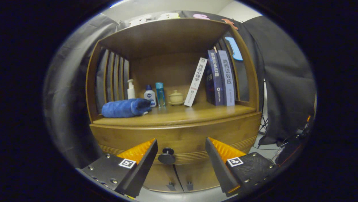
Question: Which is farther out, the surface at (186, 157) or the tabletop at (180, 113)?
A. the tabletop at (180, 113) B. the surface at (186, 157)
Answer: A. the tabletop at (180, 113)

Question: Camera distance of the surface at (170, 134)?
A. 11.7 cm B. 32.7 cm C. 19.6 cm
Answer: C. 19.6 cm

Question: Looking at this photo, what's the depth of the surface at (133, 59)?
A. 96.4 cm B. 51.4 cm
Answer: B. 51.4 cm

Question: distance the surface at (170, 134) and the tabletop at (180, 113)
A. 10.2 cm B. 30.5 cm C. 17.6 cm D. 52.7 cm
Answer: A. 10.2 cm

Question: Report the depth value at the surface at (239, 71).
A. 33.9 cm B. 60.3 cm
Answer: B. 60.3 cm

Question: Tell me whether the surface at (245, 134) is closer to the camera than the surface at (228, 98).
A. Yes B. No
Answer: A. Yes

